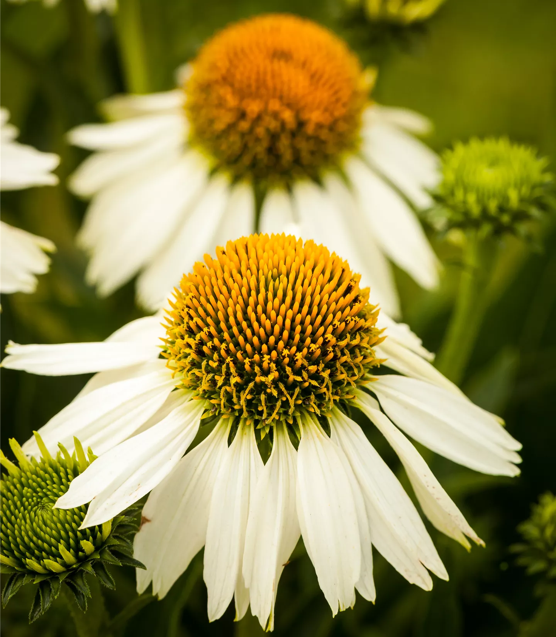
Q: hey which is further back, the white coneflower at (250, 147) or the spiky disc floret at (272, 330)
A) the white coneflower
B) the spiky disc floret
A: A) the white coneflower
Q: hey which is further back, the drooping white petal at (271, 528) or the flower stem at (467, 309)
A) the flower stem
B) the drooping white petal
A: A) the flower stem
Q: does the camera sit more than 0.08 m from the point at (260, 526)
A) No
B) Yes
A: B) Yes
